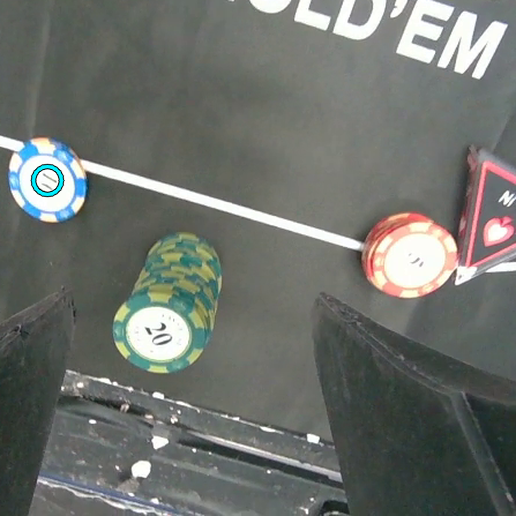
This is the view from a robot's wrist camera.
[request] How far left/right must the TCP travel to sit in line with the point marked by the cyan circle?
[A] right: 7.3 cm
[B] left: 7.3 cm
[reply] B
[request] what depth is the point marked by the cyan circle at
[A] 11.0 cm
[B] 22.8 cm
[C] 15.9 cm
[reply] B
